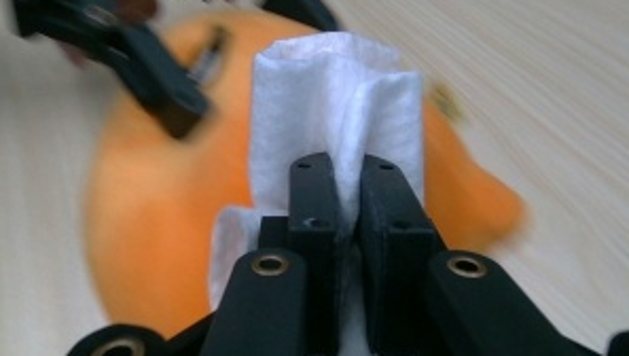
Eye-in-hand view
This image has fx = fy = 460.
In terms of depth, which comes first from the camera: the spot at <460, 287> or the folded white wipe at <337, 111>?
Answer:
the spot at <460, 287>
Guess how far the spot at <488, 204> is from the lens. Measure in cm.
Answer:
13 cm
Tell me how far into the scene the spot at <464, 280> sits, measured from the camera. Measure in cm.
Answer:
7 cm
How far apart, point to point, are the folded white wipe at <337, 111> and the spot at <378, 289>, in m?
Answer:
0.04 m
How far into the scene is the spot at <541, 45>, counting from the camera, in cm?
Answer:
29 cm
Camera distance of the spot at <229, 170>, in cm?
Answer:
11 cm
